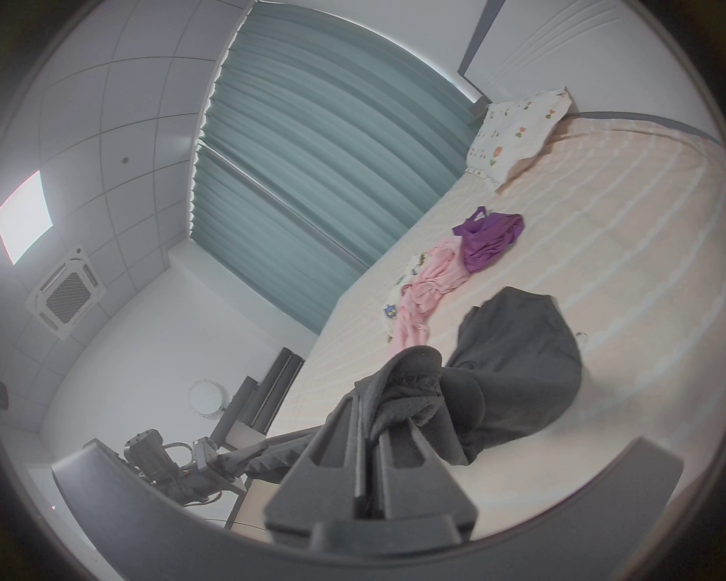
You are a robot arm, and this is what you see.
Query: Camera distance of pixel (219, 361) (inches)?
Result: 88.1 inches
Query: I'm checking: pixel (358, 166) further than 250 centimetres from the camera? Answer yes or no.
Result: no
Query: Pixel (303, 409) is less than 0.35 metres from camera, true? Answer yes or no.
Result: no
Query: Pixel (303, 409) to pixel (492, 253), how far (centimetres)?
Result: 94.1 centimetres
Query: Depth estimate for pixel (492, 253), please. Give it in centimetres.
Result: 39.1 centimetres
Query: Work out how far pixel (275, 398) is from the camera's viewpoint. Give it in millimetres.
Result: 2219 millimetres
